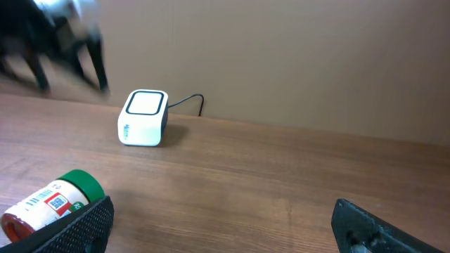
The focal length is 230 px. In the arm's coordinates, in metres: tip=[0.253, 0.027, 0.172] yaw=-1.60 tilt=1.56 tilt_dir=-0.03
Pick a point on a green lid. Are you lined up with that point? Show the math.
Green lid: pixel (77, 176)
Spot straight below the gripper: below the picture
Offset right in the picture ~ -0.177 m
Offset up in the picture ~ 0.158 m
Picture right, in the arm's axes = (cos(yaw), sin(yaw)) = (cos(-1.60), sin(-1.60)) = (-0.029, -1.000)
Picture up, in the arm's axes = (-sin(yaw), cos(yaw)) = (1.000, -0.029)
Move = offset right * picture right + offset up * picture up = -0.177 * (-0.029, -1.000) + 0.158 * (1.000, -0.029) = (0.163, 0.172) m
Target = tip + move = (0.253, 0.027) + (0.163, 0.172) = (0.416, 0.199) m
Distance to move = sqrt(0.163**2 + 0.172**2) = 0.237 m
Lined up (within 0.02 m)? 0.237 >= 0.02, so no
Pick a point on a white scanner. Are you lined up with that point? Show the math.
White scanner: pixel (143, 117)
Spot straight below the gripper: below the picture
Offset right in the picture ~ -0.157 m
Offset up in the picture ~ 0.357 m
Picture right, in the arm's axes = (cos(yaw), sin(yaw)) = (cos(-1.60), sin(-1.60)) = (-0.029, -1.000)
Picture up, in the arm's axes = (-sin(yaw), cos(yaw)) = (1.000, -0.029)
Move = offset right * picture right + offset up * picture up = -0.157 * (-0.029, -1.000) + 0.357 * (1.000, -0.029) = (0.362, 0.147) m
Target = tip + move = (0.253, 0.027) + (0.362, 0.147) = (0.615, 0.174) m
Distance to move = sqrt(0.362**2 + 0.147**2) = 0.391 m
Lined up (within 0.02 m)? 0.391 >= 0.02, so no
